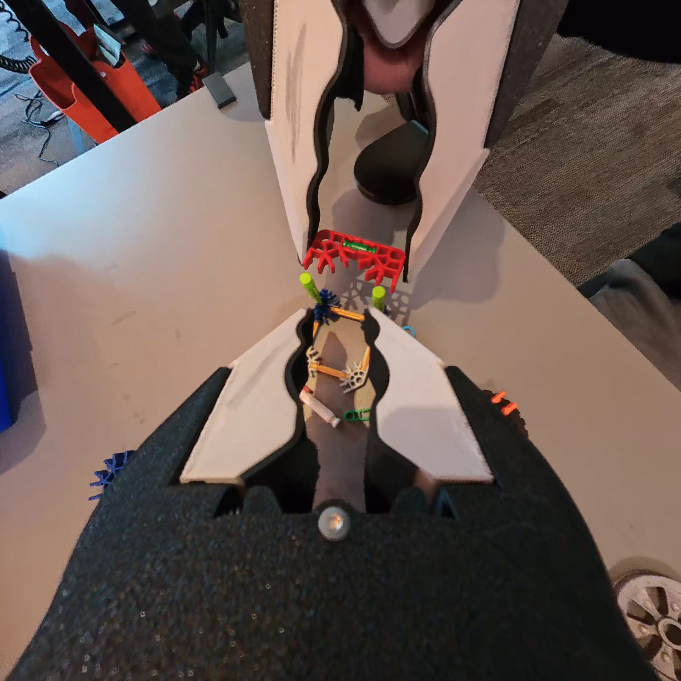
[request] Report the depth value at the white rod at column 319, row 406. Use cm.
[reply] Looking through the camera, the white rod at column 319, row 406 is about 16.5 centimetres away.
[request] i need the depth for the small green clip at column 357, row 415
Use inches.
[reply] The z-distance from the camera to the small green clip at column 357, row 415 is 6.5 inches.
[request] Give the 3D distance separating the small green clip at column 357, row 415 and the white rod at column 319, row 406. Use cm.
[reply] From the small green clip at column 357, row 415 to the white rod at column 319, row 406 it is 2.3 centimetres.
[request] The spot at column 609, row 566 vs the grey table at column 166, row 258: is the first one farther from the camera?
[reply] Nope.
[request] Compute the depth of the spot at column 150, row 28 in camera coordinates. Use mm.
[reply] The spot at column 150, row 28 appears at a camera distance of 1104 millimetres.
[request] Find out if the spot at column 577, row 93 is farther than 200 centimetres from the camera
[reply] Nope.
